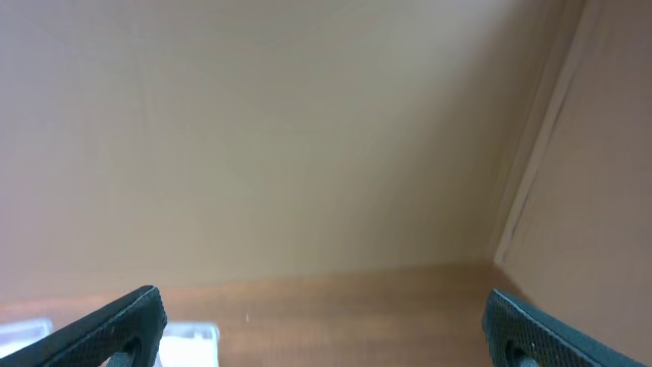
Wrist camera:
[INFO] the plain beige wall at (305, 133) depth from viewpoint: 61.1 cm.
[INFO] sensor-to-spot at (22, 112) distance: 52.9 cm.
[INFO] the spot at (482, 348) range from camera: 60.7 cm.
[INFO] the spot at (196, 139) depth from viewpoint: 58.8 cm.
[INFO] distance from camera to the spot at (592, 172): 57.7 cm.
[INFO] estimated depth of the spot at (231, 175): 63.2 cm.
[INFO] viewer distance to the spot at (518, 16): 56.7 cm.
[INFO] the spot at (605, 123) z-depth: 55.3 cm.
